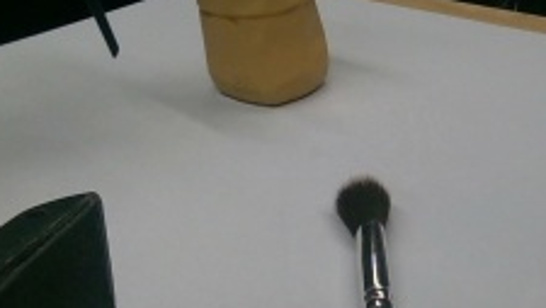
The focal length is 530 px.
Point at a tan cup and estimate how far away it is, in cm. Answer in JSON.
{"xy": [265, 47], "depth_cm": 32.6}
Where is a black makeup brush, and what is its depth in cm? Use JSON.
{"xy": [362, 202], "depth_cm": 23.1}
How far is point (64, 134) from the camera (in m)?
0.338
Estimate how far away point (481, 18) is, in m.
0.517
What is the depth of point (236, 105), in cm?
35.5
